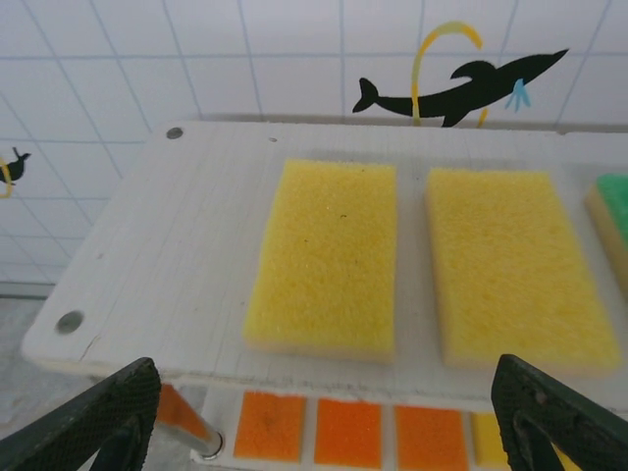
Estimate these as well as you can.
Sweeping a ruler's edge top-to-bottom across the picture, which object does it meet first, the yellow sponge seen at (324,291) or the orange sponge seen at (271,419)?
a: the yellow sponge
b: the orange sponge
a

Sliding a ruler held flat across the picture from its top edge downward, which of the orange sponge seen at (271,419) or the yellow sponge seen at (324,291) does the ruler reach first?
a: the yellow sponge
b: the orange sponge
a

